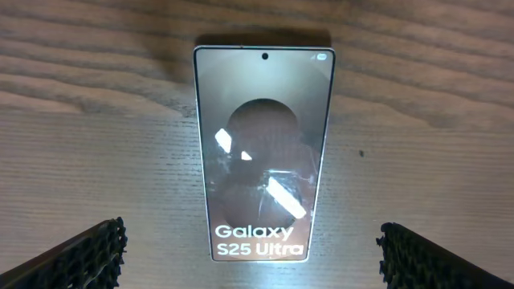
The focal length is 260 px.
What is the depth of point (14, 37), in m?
0.138
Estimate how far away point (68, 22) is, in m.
0.136
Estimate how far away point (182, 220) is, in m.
0.198
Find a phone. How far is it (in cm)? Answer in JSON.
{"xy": [263, 85], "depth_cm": 14.6}
